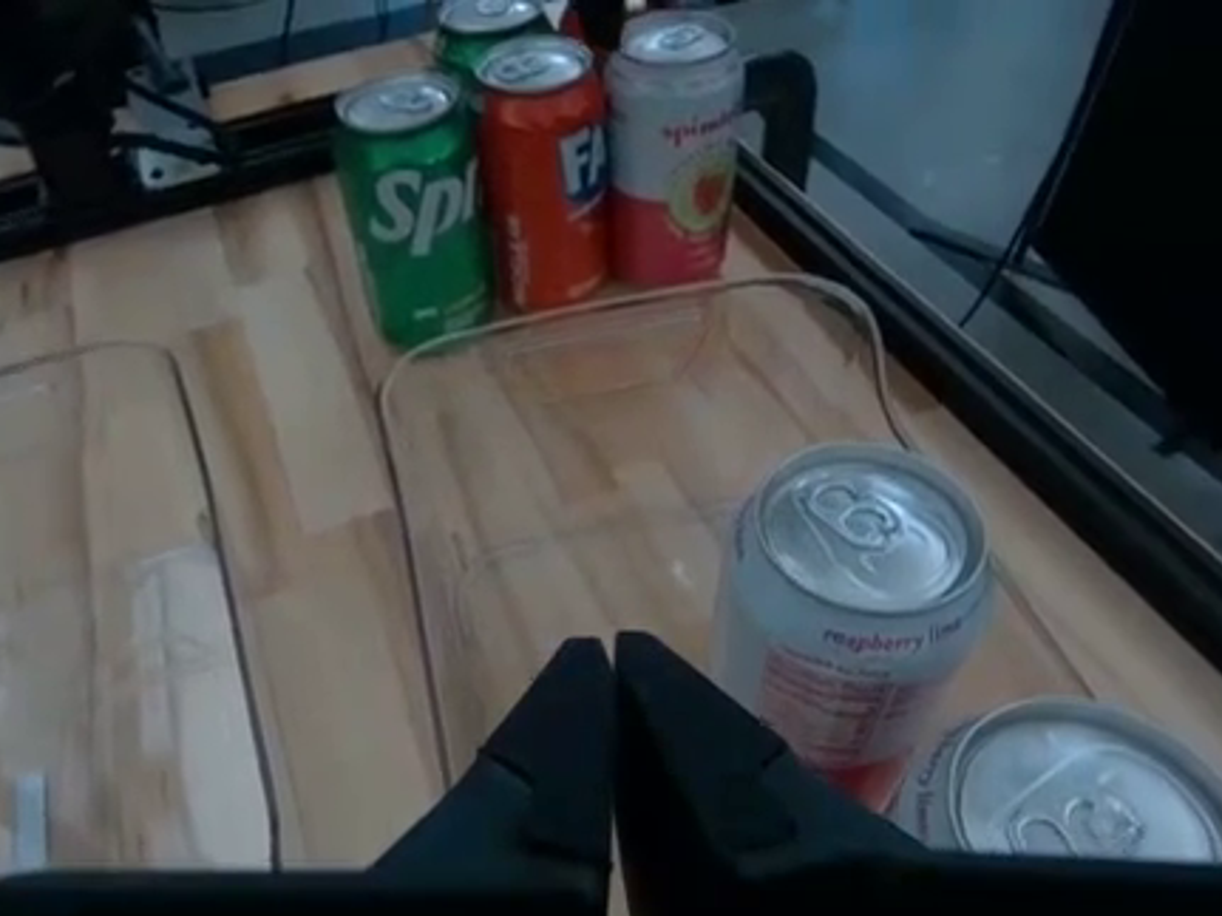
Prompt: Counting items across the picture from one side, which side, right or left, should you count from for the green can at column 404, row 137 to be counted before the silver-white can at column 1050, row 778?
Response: left

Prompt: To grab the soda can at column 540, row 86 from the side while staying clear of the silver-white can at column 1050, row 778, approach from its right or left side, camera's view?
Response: left

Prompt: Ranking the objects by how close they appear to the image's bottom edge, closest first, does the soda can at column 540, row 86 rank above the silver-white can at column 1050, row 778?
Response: no

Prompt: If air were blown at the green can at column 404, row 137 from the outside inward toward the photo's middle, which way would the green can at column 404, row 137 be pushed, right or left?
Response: right

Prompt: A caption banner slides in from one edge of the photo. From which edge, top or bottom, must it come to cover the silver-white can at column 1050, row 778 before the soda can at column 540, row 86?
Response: bottom

